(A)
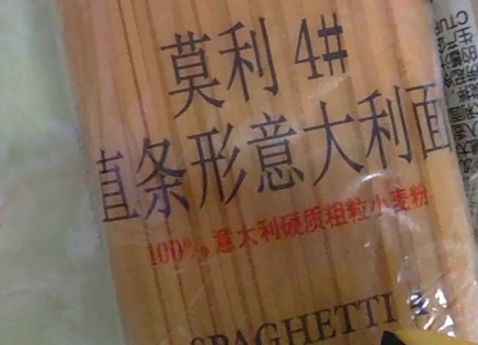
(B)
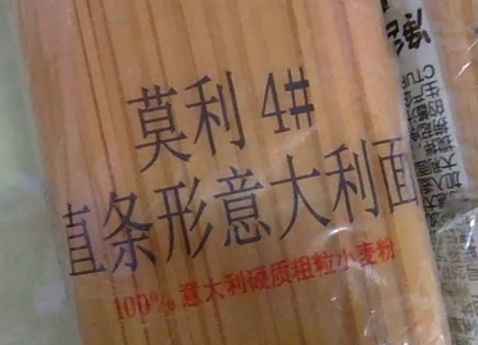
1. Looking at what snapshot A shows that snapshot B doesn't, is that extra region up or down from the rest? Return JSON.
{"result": "down"}
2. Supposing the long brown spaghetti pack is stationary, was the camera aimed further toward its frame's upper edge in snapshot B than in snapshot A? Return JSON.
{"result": "yes"}
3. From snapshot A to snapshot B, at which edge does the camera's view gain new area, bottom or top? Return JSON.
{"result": "top"}
